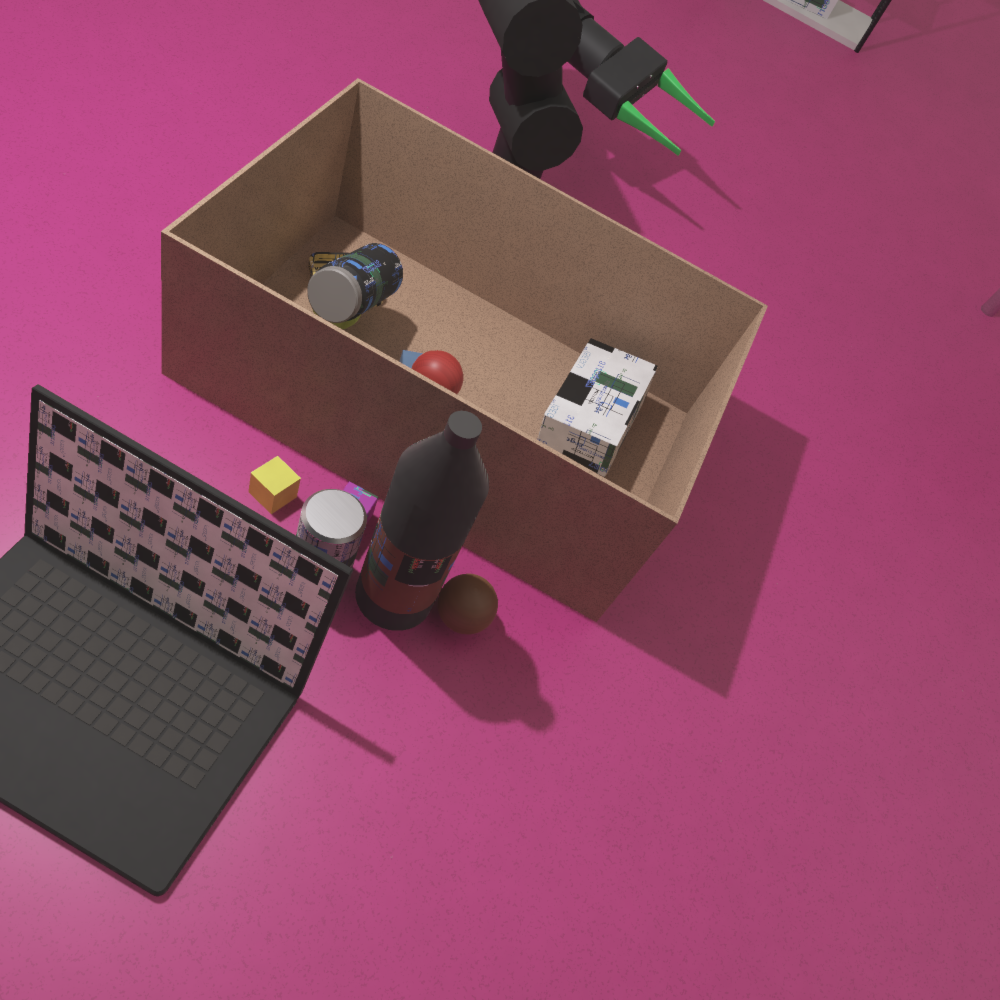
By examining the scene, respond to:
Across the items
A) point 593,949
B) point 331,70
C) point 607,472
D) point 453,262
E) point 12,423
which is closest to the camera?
point 593,949

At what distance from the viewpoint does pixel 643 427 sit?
1.292 meters

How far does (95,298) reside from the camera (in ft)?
3.758

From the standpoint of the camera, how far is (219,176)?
1.333 m

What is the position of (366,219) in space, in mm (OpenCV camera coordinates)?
(-193, -405, 1333)

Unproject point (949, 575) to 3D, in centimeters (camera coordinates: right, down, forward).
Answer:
(63.7, 10.7, 130.8)

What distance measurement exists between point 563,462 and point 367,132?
0.595 metres

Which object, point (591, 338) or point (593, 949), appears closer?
point (593, 949)

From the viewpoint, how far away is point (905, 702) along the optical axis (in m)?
1.158

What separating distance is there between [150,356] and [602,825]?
0.755 m

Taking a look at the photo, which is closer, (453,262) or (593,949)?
(593,949)

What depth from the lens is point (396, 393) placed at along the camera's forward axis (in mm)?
959

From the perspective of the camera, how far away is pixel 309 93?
1.504 meters

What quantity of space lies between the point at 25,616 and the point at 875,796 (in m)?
0.940

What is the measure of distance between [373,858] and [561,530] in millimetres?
381

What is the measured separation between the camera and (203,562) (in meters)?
0.858

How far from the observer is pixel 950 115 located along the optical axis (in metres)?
2.172
